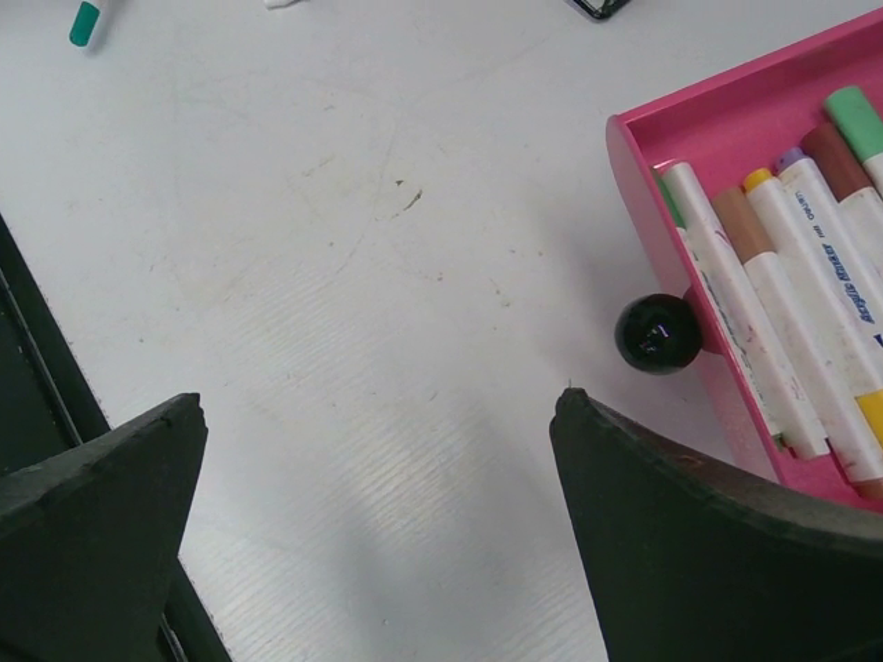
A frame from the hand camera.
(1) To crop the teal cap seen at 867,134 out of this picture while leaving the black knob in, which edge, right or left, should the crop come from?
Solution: right
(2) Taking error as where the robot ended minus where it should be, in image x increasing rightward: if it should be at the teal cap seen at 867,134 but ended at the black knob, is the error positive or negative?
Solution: negative
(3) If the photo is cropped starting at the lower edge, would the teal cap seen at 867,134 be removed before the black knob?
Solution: no
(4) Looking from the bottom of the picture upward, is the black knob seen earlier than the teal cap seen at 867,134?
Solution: yes
